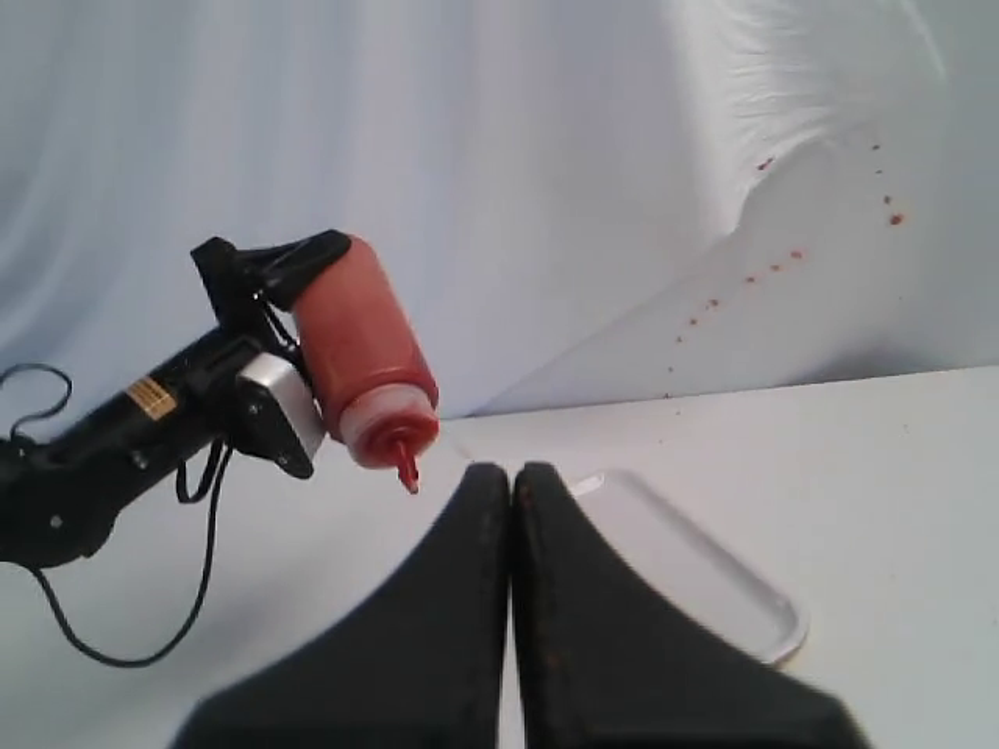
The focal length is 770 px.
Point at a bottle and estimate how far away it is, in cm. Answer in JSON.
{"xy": [359, 353], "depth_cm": 42.3}
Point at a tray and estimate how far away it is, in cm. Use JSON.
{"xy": [701, 570], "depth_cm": 52.4}
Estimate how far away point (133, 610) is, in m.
0.711
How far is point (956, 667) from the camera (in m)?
0.401
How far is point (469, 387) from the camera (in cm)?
87.8
